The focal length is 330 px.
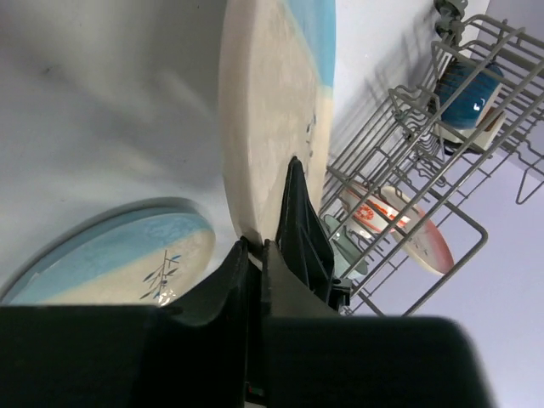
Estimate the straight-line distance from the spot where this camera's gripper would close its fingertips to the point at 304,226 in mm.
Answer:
62

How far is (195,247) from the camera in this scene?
0.362 metres

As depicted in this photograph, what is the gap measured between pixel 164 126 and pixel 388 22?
0.253 meters

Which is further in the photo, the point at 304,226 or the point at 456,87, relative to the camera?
the point at 456,87

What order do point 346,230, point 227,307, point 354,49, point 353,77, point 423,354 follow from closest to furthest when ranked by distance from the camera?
point 423,354 → point 227,307 → point 354,49 → point 353,77 → point 346,230

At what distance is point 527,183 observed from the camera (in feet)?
2.629

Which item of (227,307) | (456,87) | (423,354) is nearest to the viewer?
(423,354)

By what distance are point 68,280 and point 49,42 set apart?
17.9cm

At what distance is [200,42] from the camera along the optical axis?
0.200 m

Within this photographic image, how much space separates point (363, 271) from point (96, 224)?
1.189ft

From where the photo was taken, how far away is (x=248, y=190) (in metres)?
0.137

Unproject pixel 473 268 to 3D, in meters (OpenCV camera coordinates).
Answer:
(0.501, 0.153, 0.813)

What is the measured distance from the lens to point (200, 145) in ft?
0.869

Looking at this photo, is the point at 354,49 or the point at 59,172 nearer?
the point at 59,172

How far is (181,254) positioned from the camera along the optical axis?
0.352 meters

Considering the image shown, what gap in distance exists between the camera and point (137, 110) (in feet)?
0.664

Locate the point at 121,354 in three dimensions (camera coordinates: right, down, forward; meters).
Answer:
(-0.014, 0.014, 0.031)

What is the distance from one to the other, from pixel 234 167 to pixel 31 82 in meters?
0.107

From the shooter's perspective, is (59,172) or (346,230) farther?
(346,230)

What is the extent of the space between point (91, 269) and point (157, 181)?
8.9 cm

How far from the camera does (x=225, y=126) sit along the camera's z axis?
128mm

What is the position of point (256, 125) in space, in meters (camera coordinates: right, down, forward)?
(-0.006, -0.034, 0.138)

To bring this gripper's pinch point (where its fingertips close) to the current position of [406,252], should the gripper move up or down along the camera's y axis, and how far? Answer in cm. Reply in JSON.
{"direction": "down", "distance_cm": 6.1}

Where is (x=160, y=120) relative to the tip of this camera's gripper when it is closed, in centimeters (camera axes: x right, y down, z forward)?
(-6.7, -7.5, 7.1)

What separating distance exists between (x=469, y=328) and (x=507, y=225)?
266 mm

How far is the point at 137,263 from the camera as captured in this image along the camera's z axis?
1.002ft

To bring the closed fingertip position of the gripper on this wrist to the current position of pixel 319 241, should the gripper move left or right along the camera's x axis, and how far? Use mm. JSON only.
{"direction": "right", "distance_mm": 39}
